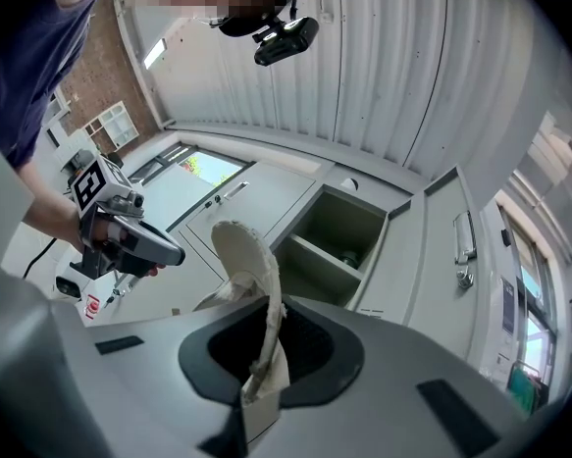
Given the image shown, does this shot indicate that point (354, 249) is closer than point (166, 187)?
Yes

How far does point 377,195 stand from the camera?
1.140 meters

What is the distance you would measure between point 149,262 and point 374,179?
5.151 ft

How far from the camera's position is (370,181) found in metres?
1.227

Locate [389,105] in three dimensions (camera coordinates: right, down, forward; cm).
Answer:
(85.8, -98.7, 84.7)

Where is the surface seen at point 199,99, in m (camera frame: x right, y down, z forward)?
(-1.522, -2.315, 1.851)

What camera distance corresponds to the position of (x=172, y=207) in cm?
165.5

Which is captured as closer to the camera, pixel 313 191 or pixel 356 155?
pixel 313 191

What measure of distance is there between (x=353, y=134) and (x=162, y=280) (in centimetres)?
172.4

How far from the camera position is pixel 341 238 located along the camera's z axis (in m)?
0.687

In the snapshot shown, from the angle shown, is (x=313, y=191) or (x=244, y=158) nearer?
(x=313, y=191)

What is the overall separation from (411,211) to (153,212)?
2556mm

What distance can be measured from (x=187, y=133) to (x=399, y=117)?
11.465ft

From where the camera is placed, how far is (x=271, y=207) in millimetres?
473

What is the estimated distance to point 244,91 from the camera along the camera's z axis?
55.79 inches

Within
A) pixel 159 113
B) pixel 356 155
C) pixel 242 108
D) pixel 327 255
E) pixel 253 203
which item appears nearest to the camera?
pixel 327 255

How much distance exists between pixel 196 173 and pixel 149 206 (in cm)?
91.4

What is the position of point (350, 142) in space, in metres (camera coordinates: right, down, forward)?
(0.667, -0.865, 1.307)

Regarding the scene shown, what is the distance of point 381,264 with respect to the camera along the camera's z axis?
329 millimetres

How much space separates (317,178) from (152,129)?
4829mm

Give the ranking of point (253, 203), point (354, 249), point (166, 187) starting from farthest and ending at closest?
point (166, 187), point (354, 249), point (253, 203)

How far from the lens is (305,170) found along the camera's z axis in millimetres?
1523

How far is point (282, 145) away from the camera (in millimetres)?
1580
